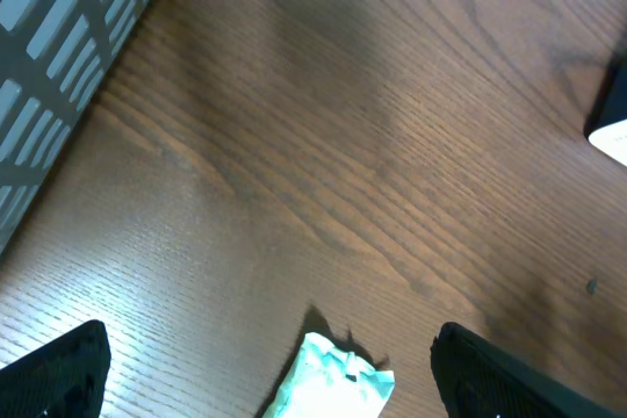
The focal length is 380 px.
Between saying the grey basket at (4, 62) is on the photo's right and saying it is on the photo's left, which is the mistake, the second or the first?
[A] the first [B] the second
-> A
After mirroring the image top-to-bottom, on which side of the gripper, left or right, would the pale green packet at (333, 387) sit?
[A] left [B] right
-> B
